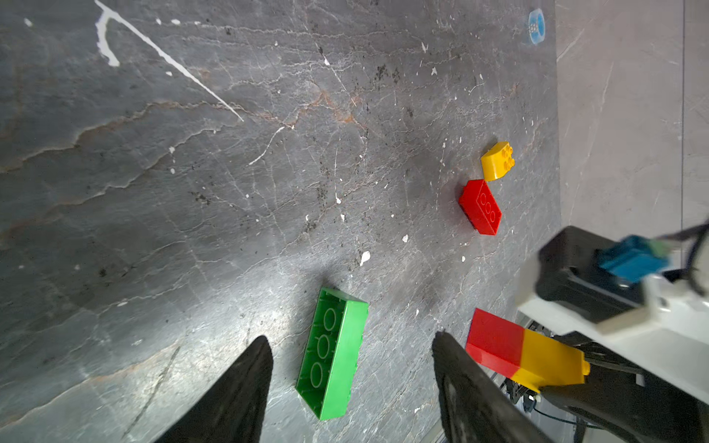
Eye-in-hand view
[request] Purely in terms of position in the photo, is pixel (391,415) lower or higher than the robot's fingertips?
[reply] lower
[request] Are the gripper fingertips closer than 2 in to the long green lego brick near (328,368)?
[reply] nope
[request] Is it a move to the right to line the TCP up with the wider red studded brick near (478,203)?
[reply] yep
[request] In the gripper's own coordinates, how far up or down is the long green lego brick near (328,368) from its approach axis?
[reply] 2.4 in down
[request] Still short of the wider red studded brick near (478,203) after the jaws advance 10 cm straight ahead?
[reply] yep
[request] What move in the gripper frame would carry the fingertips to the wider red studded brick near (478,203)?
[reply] 5.6 in to the right / 1.2 in down / 7.5 in forward
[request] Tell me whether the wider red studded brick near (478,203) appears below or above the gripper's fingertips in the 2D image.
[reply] above
